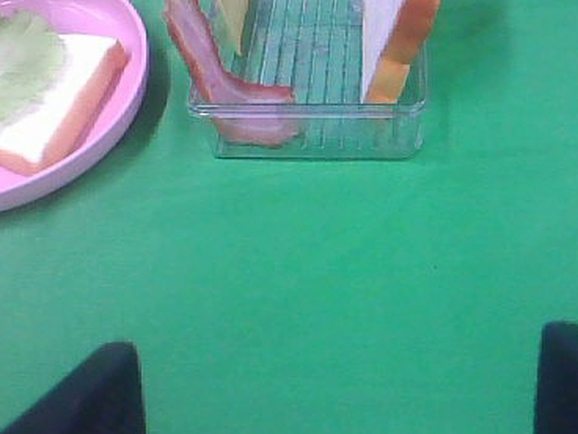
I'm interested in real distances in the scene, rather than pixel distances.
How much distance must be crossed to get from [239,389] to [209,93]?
0.555 feet

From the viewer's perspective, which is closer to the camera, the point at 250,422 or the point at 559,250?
the point at 250,422

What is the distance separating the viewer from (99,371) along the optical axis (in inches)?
4.18

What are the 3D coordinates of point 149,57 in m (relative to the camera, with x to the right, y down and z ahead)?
(-0.093, -0.107, 0.528)

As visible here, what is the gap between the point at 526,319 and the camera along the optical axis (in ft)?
1.259

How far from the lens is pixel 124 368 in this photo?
11.1 centimetres

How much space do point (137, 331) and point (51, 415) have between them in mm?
314

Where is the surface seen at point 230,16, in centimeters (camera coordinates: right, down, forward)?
(-3.8, -13.1, 51.0)

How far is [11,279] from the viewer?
431mm

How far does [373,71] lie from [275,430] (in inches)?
8.35

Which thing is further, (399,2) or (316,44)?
(316,44)

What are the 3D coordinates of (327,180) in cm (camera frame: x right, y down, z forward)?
(2.2, -2.1, 45.1)

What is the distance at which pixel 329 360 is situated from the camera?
1.254 ft

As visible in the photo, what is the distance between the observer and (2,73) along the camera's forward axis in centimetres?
49.0

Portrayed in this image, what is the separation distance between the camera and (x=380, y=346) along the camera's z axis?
1.259 ft

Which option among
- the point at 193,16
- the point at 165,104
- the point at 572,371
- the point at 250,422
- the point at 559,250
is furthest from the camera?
the point at 165,104

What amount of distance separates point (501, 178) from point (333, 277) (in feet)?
0.375

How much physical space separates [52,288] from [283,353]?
0.428 ft

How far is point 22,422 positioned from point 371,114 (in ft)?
1.140

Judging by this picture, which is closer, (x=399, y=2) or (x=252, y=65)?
(x=399, y=2)

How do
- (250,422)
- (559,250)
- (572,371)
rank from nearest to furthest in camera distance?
(572,371), (250,422), (559,250)

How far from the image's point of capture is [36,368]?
1.302ft

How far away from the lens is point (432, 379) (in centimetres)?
37.1
